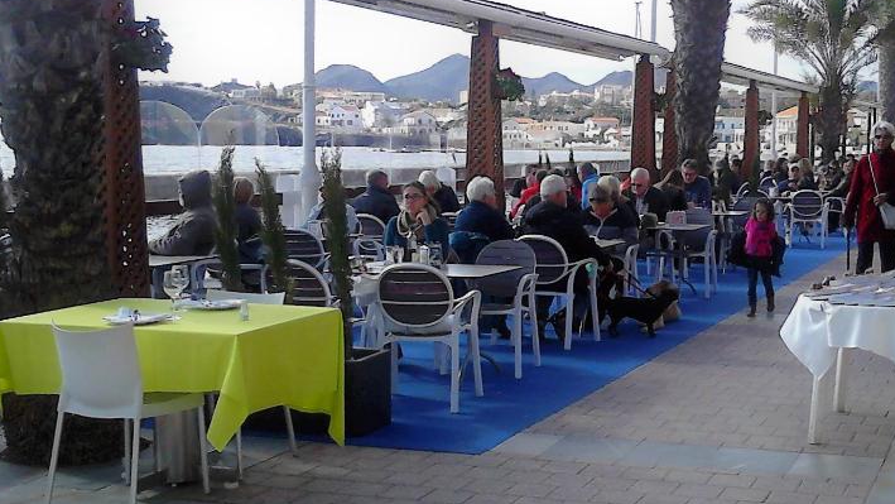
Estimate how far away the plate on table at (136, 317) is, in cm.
505.5
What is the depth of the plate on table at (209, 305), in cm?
541.8
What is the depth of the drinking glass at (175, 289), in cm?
551.2
